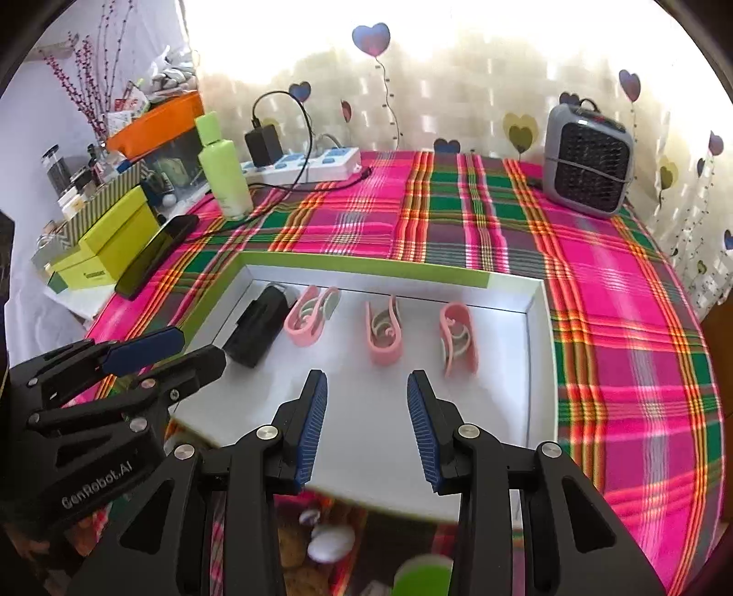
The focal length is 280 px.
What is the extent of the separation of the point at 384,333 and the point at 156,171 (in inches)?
22.74

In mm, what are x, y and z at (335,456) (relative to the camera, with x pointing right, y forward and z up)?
(-16, 144, -84)

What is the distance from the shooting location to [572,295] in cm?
18.8

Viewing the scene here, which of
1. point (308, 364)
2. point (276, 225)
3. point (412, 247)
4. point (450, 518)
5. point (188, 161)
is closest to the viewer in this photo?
point (450, 518)

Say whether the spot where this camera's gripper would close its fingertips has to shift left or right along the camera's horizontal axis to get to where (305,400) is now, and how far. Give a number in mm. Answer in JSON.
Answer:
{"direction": "left", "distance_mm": 21}

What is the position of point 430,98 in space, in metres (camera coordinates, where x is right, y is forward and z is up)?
(0.108, 0.359, 0.342)

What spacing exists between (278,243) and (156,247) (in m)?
0.213

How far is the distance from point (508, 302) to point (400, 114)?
39.0 centimetres

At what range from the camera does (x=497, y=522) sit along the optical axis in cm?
4.3

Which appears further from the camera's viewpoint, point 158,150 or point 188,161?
point 188,161

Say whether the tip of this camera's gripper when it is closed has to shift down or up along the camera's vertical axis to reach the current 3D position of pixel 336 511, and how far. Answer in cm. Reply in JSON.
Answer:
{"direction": "down", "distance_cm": 7.2}

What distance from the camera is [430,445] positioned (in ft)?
0.253

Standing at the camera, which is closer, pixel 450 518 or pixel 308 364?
pixel 450 518

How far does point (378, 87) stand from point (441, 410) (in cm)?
48.4

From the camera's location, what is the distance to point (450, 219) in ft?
0.887

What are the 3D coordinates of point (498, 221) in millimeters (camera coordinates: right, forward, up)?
(139, 260, 90)

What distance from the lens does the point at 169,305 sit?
0.830 feet

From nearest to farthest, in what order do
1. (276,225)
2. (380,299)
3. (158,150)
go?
(380,299) < (276,225) < (158,150)

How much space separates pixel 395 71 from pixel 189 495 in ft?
1.697

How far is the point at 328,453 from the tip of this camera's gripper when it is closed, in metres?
0.054

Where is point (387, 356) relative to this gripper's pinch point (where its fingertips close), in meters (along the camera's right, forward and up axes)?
(0.013, 0.039, 0.007)

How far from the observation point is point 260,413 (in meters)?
0.166

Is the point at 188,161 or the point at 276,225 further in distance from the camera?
the point at 188,161

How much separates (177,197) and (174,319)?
39.0 centimetres

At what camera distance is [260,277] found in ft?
0.796

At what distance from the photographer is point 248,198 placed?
339mm

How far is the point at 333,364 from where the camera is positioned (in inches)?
7.22
